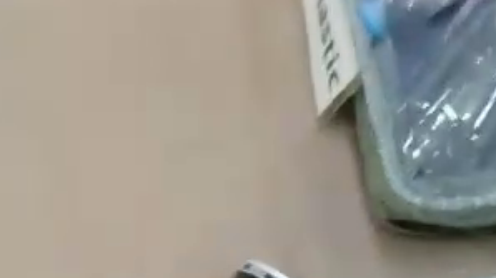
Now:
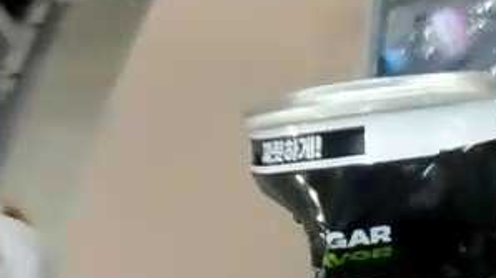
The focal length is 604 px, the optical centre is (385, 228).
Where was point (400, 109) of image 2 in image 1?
moved
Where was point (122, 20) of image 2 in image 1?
out of view
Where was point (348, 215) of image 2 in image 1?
moved
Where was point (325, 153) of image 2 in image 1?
moved
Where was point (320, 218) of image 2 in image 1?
moved
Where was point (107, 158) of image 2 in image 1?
out of view
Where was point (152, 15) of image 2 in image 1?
out of view
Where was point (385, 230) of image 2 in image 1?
moved
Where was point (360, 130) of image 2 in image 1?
moved
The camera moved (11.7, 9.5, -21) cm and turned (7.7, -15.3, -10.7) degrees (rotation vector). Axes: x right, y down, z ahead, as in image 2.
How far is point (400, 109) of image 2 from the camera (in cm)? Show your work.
Match in image 1: it moved, so can't triangulate
Depth by eye: about 10.2 cm
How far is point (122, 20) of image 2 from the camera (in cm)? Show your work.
Match in image 1: out of view, so can't triangulate
Depth by eye: about 189.1 cm
